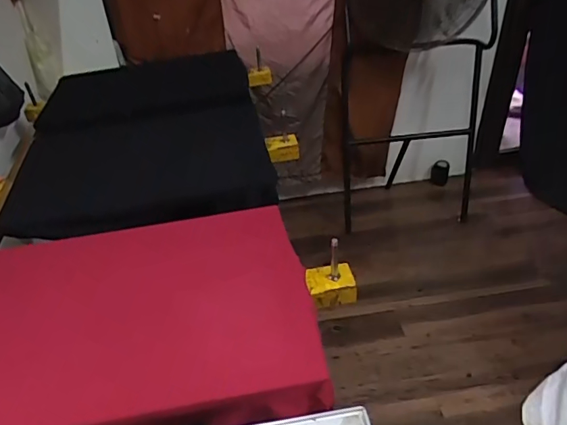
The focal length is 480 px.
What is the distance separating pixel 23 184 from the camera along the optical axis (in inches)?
51.60

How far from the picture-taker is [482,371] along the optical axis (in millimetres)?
1621

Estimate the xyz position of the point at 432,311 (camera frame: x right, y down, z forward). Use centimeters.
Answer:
(57.1, 38.1, 185.3)

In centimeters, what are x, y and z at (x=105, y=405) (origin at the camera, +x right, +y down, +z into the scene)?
(-24.0, 26.1, 62.7)

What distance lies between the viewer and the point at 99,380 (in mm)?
631

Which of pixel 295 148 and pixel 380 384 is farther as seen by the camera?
pixel 380 384

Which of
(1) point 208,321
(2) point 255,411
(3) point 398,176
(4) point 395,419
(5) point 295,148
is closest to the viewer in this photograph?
(2) point 255,411

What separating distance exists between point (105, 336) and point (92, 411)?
10.0cm

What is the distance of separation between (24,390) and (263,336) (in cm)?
33.6

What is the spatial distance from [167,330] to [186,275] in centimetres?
10.8

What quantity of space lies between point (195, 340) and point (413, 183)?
6.566 ft

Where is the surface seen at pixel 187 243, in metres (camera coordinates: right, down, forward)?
(-0.167, 0.054, 0.826)

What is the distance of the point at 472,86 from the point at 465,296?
52.20 inches

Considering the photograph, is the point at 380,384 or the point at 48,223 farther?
the point at 380,384

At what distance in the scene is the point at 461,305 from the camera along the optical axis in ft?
6.115

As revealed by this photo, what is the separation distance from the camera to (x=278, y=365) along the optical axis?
658 mm

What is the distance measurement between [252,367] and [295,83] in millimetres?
1286

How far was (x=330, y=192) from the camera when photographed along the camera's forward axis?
2.332 m

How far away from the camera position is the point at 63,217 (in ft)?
4.216

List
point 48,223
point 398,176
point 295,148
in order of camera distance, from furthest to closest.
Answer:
point 398,176 → point 48,223 → point 295,148

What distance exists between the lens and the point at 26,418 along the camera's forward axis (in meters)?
0.605

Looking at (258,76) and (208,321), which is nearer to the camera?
(208,321)

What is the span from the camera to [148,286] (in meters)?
0.752
